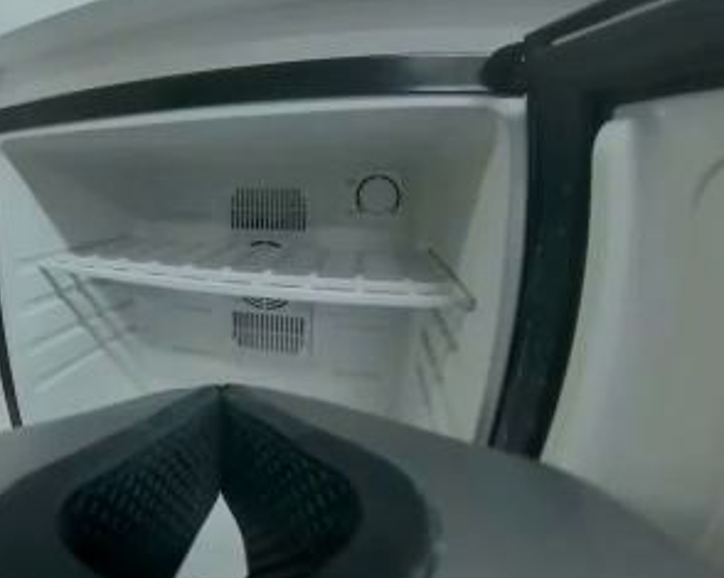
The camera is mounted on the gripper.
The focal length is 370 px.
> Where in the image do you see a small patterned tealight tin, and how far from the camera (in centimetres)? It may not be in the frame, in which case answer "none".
none
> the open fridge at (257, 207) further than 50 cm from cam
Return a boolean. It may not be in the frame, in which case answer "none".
false
